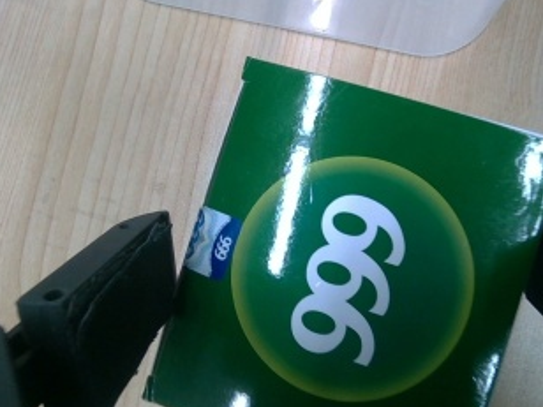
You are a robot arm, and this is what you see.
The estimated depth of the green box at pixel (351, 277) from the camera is 84 mm.
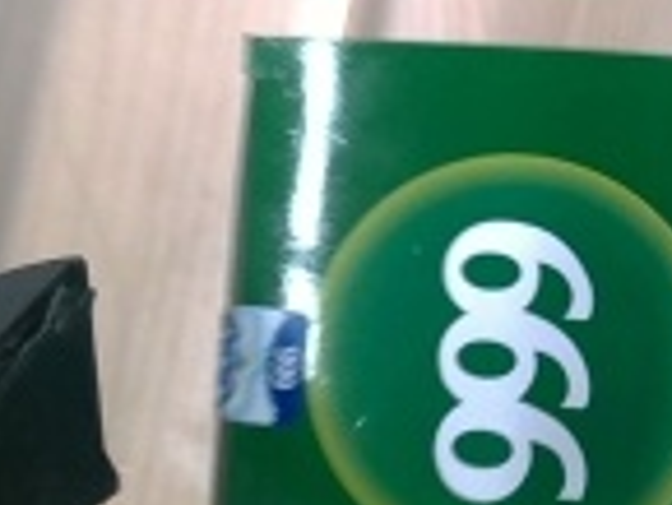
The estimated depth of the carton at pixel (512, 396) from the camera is 127 mm.
